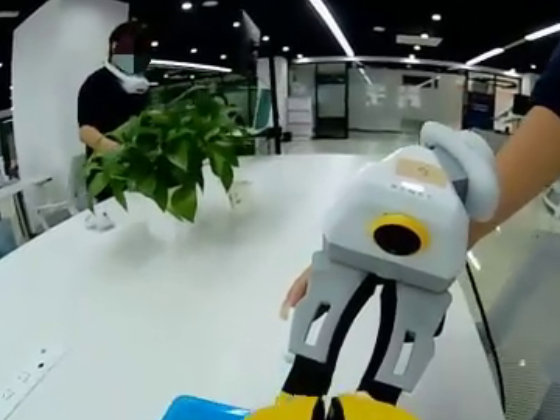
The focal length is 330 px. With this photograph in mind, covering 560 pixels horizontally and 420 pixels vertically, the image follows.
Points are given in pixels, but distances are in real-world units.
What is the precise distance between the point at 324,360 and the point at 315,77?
6203mm

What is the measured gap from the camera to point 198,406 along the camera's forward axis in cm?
25.0

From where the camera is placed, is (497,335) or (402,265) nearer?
(402,265)

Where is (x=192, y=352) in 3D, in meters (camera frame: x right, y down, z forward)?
(-0.118, 0.178, 0.385)

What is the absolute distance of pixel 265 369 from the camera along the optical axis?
0.351 m

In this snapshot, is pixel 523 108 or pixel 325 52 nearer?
pixel 523 108

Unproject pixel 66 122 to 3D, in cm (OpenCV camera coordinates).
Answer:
(-202.2, -87.5, 254.3)

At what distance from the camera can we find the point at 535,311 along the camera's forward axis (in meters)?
0.295

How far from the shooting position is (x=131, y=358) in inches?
14.65

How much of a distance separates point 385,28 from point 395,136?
1.996 m

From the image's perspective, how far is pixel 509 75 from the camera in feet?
16.103

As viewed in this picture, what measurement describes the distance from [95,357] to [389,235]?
0.423 meters

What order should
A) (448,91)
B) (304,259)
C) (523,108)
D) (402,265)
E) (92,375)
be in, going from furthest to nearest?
(448,91), (523,108), (304,259), (92,375), (402,265)

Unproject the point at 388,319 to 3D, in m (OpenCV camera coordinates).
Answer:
(0.062, 0.063, 0.175)

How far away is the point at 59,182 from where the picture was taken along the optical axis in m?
2.452

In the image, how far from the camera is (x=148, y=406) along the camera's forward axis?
0.295m

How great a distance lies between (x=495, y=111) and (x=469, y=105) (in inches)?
22.90

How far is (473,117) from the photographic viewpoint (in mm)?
5303

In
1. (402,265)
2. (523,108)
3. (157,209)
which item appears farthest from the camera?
(523,108)

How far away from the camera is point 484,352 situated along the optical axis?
0.324 meters

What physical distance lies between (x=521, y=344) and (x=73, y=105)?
346.8 cm

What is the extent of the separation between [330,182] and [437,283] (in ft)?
3.493

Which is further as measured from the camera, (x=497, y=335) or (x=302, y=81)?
(x=302, y=81)
